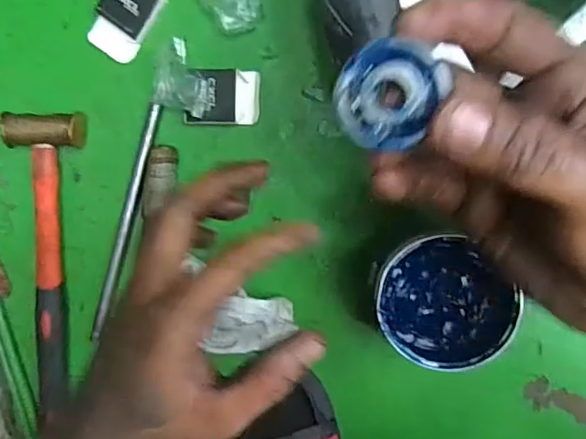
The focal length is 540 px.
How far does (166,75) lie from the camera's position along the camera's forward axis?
46.7cm

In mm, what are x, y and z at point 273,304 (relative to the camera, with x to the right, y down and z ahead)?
(-19, 75, 478)

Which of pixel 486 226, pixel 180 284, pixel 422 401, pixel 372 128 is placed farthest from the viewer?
pixel 422 401

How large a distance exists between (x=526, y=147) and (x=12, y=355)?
1.712 ft

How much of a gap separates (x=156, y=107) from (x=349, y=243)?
21.6cm

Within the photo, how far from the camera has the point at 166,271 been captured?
0.843 ft

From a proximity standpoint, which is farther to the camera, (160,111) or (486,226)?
(160,111)

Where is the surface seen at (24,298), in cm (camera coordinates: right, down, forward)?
(-26.9, 7.9, 52.2)

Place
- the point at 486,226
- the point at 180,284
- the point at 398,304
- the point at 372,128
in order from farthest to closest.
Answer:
the point at 398,304 → the point at 180,284 → the point at 486,226 → the point at 372,128

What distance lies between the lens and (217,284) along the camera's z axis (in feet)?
0.787

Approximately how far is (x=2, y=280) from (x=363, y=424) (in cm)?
38.1

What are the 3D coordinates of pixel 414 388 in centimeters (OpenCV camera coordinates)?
(11.5, 16.2, 52.5)

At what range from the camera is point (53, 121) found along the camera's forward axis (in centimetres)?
47.3

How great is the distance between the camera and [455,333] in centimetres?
44.5

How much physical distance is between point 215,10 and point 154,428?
1.166 ft

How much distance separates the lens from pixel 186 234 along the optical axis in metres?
0.264

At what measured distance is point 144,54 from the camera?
0.473 m

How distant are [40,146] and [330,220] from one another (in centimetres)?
27.1

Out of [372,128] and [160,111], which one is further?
[160,111]

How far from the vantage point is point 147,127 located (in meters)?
0.485

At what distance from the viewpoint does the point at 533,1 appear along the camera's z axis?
1.521ft

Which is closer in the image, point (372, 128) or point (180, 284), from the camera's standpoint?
point (372, 128)

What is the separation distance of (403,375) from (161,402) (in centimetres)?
33.3
